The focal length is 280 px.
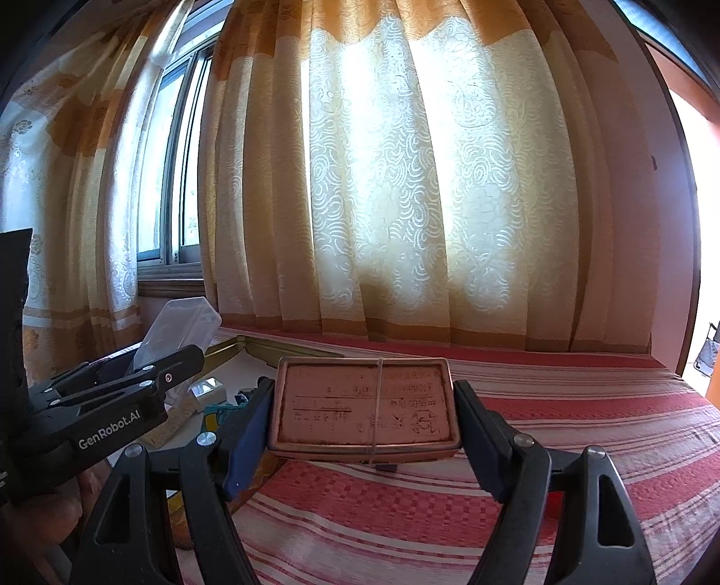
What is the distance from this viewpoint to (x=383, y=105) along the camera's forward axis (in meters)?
0.41

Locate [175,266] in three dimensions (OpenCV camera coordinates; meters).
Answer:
(-0.649, -0.151, 0.785)

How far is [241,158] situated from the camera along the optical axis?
1.610 feet

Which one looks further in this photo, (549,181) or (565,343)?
(565,343)

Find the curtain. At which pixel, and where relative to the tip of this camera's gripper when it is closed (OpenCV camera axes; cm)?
[405,180], offset (7.1, -25.7, 30.2)

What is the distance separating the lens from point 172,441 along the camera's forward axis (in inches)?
8.23

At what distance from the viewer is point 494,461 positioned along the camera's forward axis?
0.07 meters

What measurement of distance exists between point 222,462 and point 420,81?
590 millimetres

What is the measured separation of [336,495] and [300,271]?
16.83 inches

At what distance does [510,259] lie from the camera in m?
0.42

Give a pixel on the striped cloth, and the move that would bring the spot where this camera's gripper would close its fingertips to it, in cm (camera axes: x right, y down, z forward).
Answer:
(563,428), offset (23.0, 10.0, 10.7)

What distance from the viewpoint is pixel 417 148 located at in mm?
405

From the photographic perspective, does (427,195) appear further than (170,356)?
Yes

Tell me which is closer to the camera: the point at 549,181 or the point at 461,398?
the point at 461,398

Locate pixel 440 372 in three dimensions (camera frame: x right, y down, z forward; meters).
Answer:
(0.032, 0.026, 0.110)

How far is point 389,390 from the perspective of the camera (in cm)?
10.5

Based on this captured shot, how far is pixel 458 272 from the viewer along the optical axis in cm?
47.7

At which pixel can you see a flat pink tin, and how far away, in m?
(365, 407), 0.100 m

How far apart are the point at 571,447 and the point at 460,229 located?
0.38 meters

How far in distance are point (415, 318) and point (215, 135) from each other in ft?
2.17
